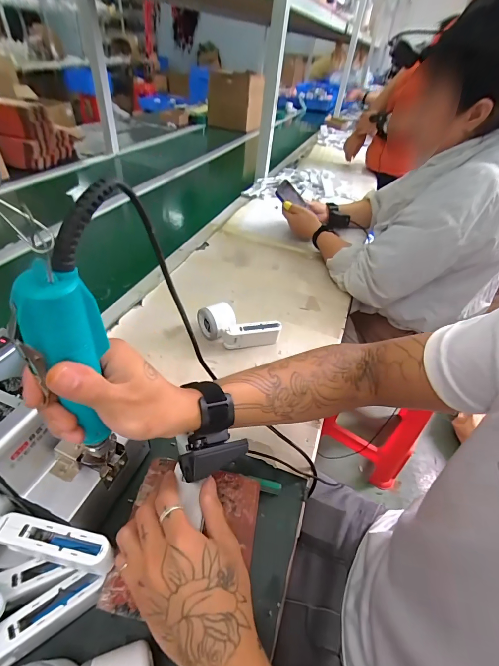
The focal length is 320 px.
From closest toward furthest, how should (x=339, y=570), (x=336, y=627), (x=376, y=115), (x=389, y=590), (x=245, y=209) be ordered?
(x=389, y=590) < (x=336, y=627) < (x=339, y=570) < (x=245, y=209) < (x=376, y=115)

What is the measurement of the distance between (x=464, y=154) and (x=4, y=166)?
4.251 feet

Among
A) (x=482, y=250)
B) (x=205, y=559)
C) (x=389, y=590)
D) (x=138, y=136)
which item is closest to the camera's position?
(x=205, y=559)

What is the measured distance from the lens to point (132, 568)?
25.2cm

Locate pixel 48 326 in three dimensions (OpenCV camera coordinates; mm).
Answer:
(-119, -4, 182)

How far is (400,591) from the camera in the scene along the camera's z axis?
31.6 centimetres

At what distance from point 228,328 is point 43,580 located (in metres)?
0.399

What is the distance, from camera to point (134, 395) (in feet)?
0.786

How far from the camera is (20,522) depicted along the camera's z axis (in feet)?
0.854

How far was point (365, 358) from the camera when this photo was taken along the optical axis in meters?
0.371

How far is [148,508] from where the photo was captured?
0.278 metres

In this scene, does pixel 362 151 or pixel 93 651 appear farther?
pixel 362 151

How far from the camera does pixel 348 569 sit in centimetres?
44.0

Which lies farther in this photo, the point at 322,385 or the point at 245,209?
the point at 245,209

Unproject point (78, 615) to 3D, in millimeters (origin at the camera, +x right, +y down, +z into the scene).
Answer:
(-161, 265, 272)

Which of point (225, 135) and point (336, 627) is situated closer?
point (336, 627)

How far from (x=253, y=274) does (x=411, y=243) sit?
33.6 cm

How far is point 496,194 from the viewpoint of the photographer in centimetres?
61.8

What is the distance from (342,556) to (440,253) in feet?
1.917

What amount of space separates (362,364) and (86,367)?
0.955 ft

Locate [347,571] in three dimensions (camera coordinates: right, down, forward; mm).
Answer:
(141, 345, 440)

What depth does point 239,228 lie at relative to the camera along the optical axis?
95.7 cm
